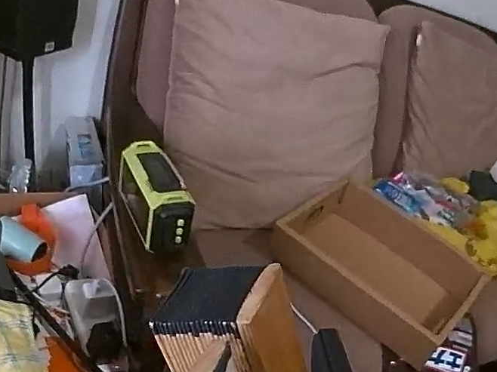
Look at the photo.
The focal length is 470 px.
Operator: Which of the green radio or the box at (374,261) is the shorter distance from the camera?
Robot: The green radio.
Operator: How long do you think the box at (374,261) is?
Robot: About 0.383 m.
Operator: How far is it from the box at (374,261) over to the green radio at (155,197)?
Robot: About 0.523 m.
